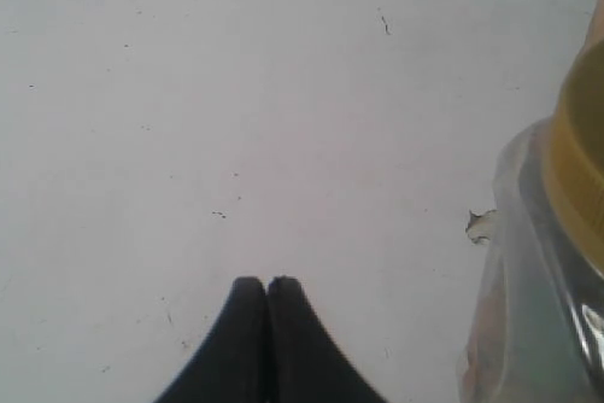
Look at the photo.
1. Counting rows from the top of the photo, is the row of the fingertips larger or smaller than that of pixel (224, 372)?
smaller
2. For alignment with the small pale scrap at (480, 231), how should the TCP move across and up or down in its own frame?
right 11.1 centimeters, down 6.6 centimeters
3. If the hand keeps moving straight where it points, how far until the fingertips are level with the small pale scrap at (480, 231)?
approx. 16.8 centimeters
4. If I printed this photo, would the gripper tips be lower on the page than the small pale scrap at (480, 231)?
yes
